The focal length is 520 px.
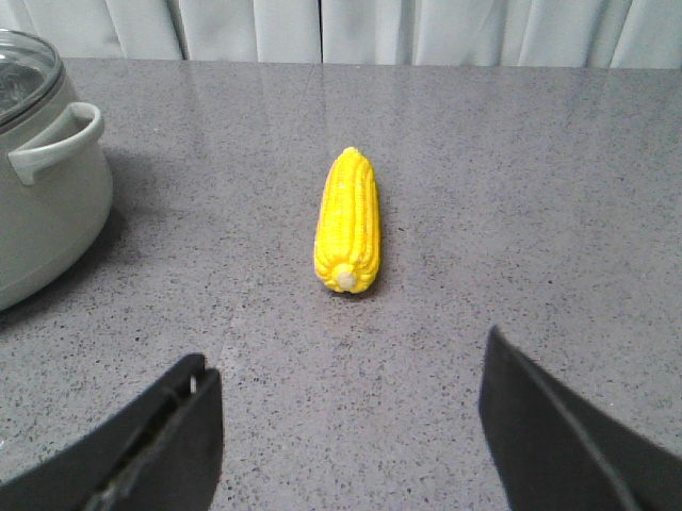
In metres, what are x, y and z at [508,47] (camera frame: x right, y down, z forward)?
(0.228, -0.262, 0.706)

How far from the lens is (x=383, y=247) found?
439 mm

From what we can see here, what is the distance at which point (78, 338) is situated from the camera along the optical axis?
0.37 m

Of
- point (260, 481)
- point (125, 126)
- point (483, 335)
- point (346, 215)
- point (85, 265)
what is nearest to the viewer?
point (260, 481)

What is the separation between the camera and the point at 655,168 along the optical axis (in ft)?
1.71

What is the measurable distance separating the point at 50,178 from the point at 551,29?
617 millimetres

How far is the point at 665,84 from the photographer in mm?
663

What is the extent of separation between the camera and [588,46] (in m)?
0.70

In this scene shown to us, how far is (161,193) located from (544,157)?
0.38 meters

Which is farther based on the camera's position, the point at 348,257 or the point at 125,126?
the point at 125,126

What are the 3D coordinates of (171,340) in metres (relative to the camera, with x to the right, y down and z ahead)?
(-0.117, 0.068, 0.369)

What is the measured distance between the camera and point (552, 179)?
0.51 meters

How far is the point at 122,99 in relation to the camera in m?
0.66

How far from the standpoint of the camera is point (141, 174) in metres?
0.53

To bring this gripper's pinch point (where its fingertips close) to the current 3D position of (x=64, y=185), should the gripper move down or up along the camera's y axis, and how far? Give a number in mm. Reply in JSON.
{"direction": "up", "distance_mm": 73}

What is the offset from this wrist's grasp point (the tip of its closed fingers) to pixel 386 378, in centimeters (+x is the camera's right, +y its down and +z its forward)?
(2.9, 5.6, 22.5)

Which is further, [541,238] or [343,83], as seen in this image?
[343,83]

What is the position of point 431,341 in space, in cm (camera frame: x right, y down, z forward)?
(6.5, 6.8, 36.4)

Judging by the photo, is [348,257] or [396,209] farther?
[396,209]

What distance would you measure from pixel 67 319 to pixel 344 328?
0.20 m

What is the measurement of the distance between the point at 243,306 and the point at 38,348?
14.1 cm

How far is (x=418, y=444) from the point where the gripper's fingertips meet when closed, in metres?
0.21

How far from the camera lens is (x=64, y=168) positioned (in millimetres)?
371

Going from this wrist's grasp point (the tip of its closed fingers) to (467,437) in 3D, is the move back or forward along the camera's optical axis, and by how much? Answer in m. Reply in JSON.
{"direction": "forward", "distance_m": 0.194}

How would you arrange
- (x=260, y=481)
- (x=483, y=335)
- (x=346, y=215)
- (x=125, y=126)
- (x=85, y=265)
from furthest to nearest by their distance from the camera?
(x=125, y=126)
(x=85, y=265)
(x=346, y=215)
(x=483, y=335)
(x=260, y=481)

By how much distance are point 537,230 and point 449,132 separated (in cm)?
17.8

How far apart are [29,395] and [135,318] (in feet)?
0.26
